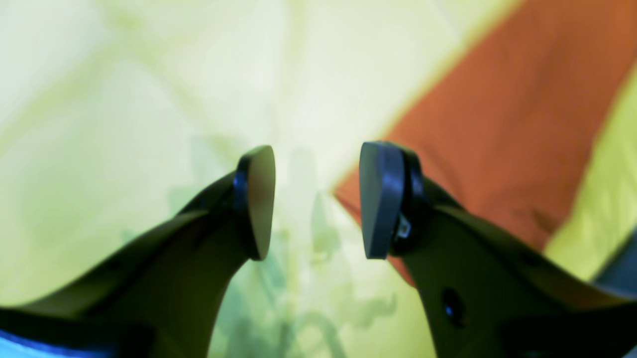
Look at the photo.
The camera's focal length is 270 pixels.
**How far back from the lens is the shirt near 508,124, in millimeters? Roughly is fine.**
240 millimeters.

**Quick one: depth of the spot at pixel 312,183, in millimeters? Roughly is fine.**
228 millimeters.

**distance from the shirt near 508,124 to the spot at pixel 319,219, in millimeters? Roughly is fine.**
188 millimeters.

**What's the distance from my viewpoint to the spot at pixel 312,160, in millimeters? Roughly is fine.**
228 millimeters.

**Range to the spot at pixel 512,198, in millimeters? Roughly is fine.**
235 millimeters.

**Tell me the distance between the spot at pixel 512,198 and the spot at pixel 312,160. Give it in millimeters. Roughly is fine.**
177 millimeters.

